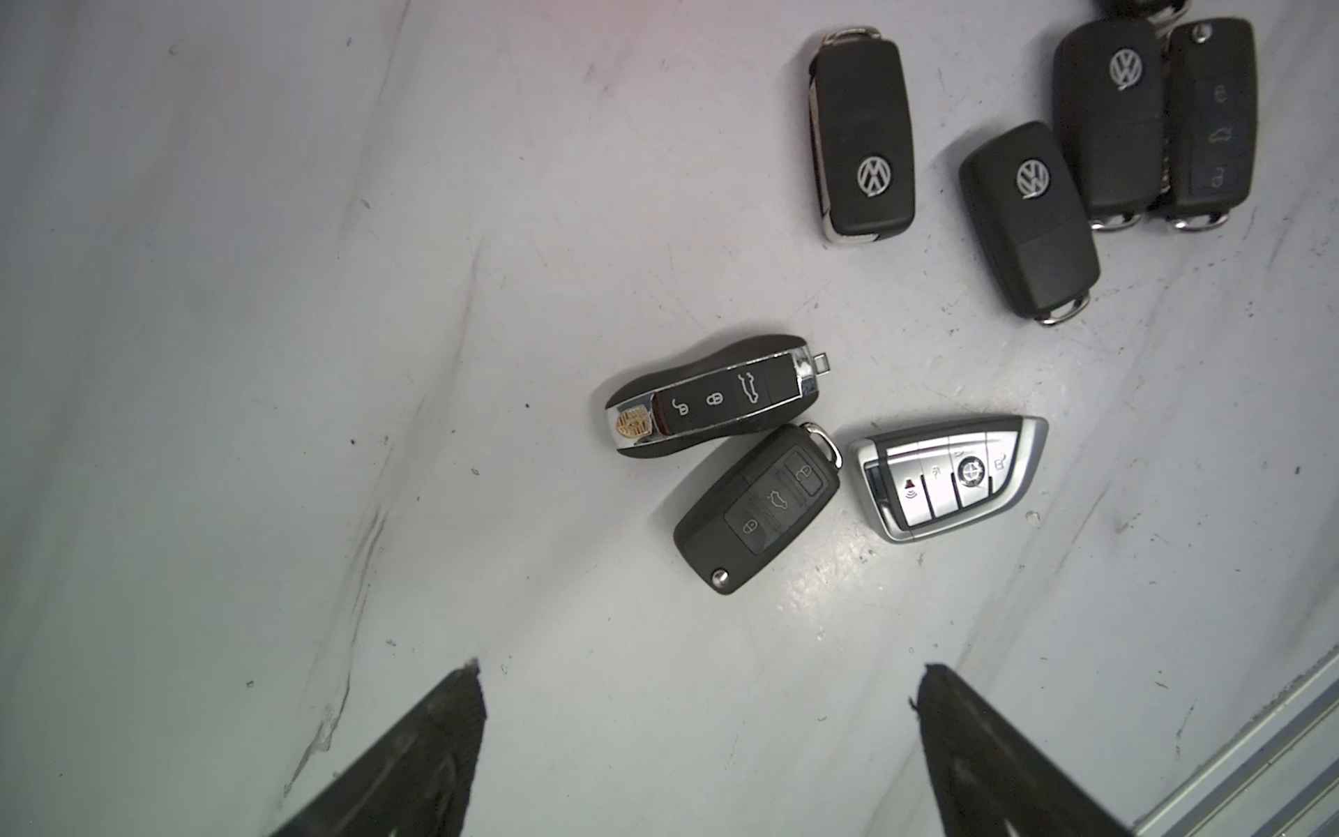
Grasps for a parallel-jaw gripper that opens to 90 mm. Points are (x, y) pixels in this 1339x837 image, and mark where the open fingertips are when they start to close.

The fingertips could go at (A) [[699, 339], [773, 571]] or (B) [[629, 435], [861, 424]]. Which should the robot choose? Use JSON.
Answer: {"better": "A", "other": "too_narrow"}

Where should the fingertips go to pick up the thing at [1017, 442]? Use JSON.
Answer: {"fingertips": [[812, 315], [854, 554]]}

